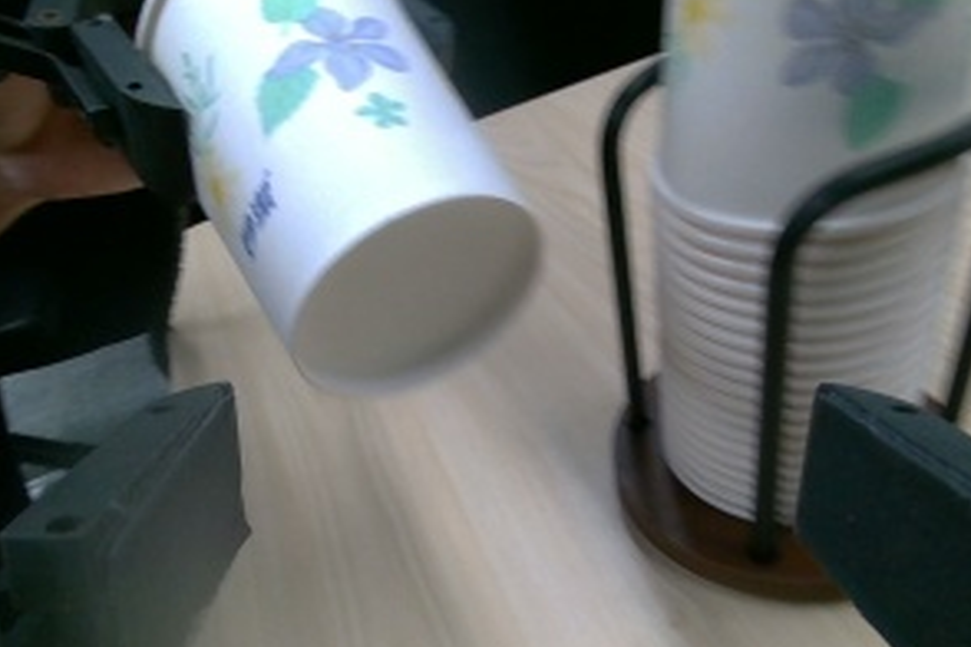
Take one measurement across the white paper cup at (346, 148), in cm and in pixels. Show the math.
Physical span ≈ 5.2 cm
Edge pixels: (215, 226), (451, 87)
Apparent span = √((451 − 215)² + (226 − 87)²) = 274 px
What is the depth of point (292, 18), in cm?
13.0
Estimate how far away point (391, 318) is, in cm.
13.6
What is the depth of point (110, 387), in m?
1.461
